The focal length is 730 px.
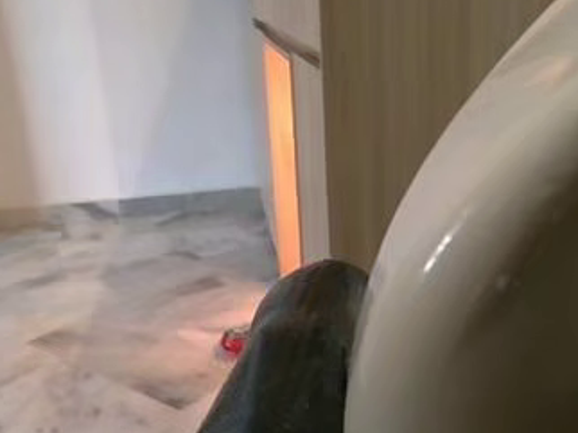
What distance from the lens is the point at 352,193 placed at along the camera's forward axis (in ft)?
3.124

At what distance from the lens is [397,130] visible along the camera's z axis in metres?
0.929

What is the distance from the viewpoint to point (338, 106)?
915mm

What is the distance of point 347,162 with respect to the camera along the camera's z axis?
36.93 inches

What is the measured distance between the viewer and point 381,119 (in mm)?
922

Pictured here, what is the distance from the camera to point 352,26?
885mm

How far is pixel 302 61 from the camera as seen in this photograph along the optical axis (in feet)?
3.639

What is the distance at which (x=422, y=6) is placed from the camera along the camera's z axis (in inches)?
34.74

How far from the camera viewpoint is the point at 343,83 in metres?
0.906
